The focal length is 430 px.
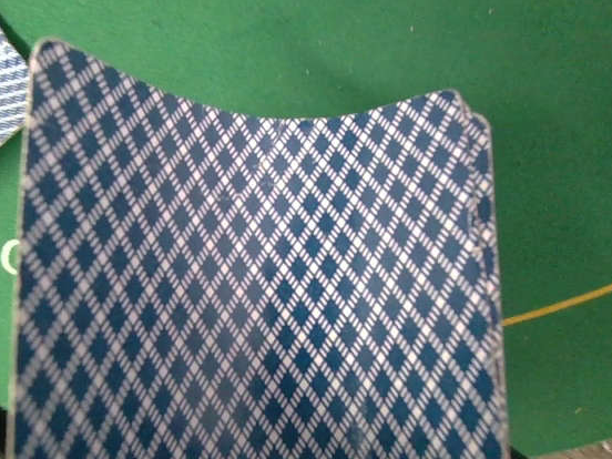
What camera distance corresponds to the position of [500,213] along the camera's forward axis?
10.8 cm

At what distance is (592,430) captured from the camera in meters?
0.112

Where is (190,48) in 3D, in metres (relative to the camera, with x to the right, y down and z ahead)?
(-0.029, -0.046, 0.108)

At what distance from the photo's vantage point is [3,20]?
0.110 metres

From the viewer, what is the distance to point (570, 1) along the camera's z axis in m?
0.101

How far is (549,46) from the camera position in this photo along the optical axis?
0.336 ft

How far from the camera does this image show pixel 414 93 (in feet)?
0.347

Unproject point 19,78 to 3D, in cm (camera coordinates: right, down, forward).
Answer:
(-7.3, -3.8, 10.6)

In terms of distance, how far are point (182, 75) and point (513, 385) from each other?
11.6 centimetres

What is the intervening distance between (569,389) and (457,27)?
94 millimetres

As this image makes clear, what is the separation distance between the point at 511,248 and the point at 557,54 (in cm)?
4.7

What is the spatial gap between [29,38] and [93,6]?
0.78 inches

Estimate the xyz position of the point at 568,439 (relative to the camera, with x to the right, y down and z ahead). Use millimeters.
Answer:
(67, 54, 113)

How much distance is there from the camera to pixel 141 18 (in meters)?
0.108

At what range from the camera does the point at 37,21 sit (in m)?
0.110

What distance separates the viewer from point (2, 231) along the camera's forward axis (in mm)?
117

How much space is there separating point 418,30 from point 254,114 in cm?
4.4
